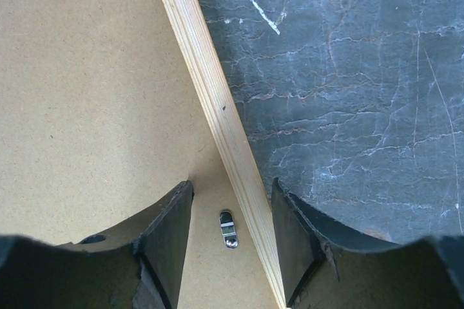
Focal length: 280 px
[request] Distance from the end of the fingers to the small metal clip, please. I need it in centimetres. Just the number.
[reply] 2.3
